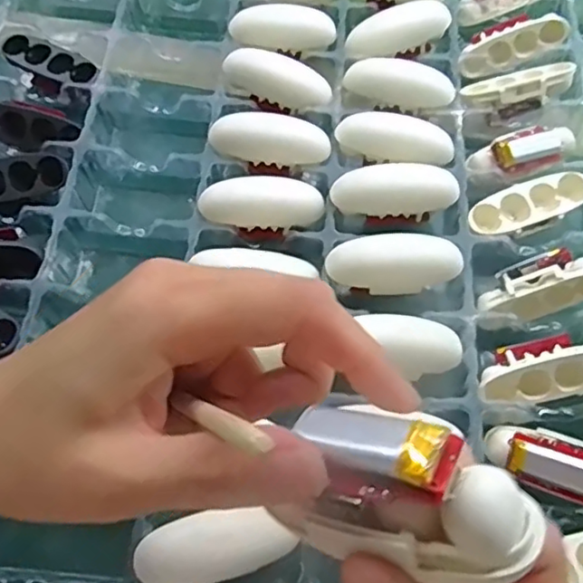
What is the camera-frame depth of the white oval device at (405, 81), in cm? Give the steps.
Edge pixels: (345, 72), (454, 96)
Actual size across the line of sight ~ 6.8 cm
Size in pixels = sqrt((454 - 345)**2 + (96 - 72)**2) = 112 px
Focal length ~ 610 px
Depth = focal length * actual size / size in pixels = 610 * 6.8 / 112 = 37.0 cm
